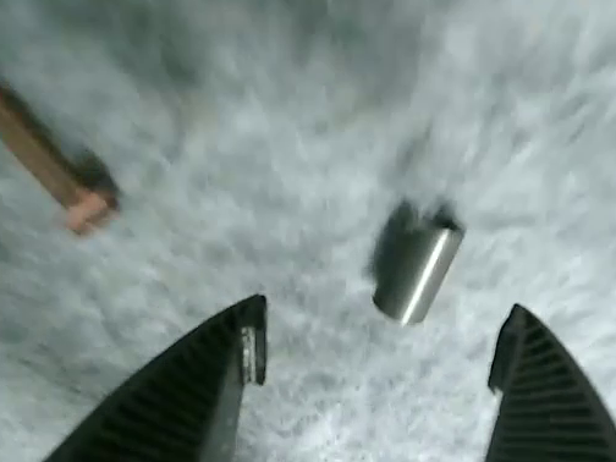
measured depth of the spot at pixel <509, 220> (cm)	17.1
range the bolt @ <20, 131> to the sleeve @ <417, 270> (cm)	12.4
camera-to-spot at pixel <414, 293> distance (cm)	17.4
